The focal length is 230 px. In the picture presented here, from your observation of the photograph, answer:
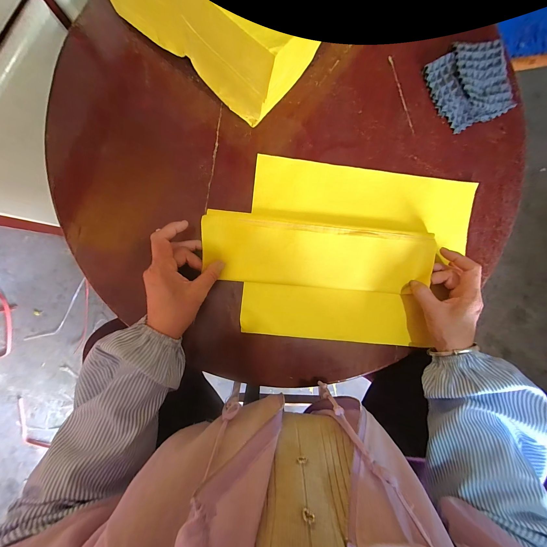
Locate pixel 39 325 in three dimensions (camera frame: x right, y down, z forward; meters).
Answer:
(-0.819, 0.181, 0.818)

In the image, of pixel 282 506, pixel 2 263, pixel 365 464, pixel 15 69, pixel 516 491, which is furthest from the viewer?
pixel 2 263

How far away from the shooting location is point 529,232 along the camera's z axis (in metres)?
1.086

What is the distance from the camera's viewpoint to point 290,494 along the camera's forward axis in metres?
0.201

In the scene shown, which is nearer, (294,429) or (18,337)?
(294,429)

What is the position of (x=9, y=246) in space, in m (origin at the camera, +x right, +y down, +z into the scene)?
(-0.904, -0.092, 0.800)

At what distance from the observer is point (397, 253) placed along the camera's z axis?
1.186ft

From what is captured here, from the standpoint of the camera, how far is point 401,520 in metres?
0.186

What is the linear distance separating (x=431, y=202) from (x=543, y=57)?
2.296ft

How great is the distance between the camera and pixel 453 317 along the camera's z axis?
1.082ft

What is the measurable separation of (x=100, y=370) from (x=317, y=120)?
46.9 cm

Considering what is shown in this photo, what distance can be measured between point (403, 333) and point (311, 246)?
21.2 centimetres

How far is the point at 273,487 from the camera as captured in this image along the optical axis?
0.208 metres

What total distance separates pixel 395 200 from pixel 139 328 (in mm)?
414

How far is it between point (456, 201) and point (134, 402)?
547mm

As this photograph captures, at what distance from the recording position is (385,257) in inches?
14.30

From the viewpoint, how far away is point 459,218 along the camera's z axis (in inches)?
15.22

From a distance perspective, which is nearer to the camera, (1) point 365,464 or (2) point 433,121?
(1) point 365,464

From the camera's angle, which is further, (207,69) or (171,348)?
(207,69)

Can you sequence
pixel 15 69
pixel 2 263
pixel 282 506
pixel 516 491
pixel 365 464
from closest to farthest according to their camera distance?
pixel 282 506, pixel 365 464, pixel 516 491, pixel 15 69, pixel 2 263

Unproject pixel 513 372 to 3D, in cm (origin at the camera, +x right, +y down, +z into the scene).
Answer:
(30.0, 12.3, 29.2)

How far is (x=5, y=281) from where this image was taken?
809 millimetres

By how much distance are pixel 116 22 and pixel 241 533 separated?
614mm
